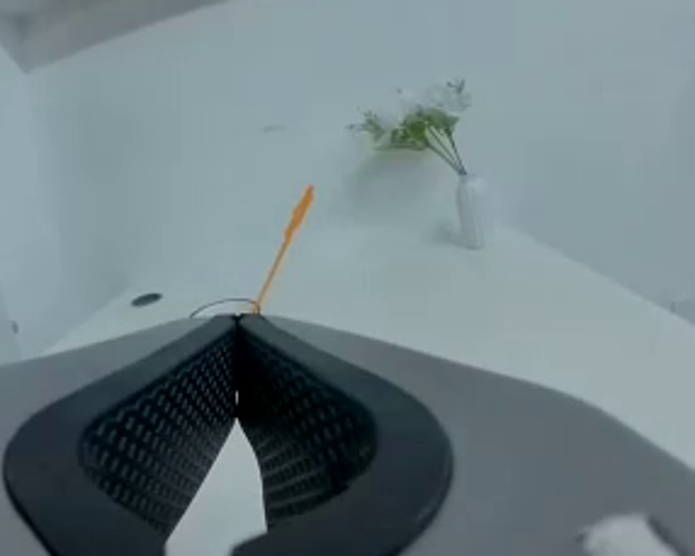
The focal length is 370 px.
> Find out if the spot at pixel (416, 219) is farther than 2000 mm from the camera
no
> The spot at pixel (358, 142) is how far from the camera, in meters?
about 0.69 m
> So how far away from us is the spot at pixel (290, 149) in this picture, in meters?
about 0.68 m
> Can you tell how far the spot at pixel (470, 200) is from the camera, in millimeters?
about 630 mm
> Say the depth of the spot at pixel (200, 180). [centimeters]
about 69 cm
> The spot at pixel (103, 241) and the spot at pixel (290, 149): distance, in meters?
about 0.48 m
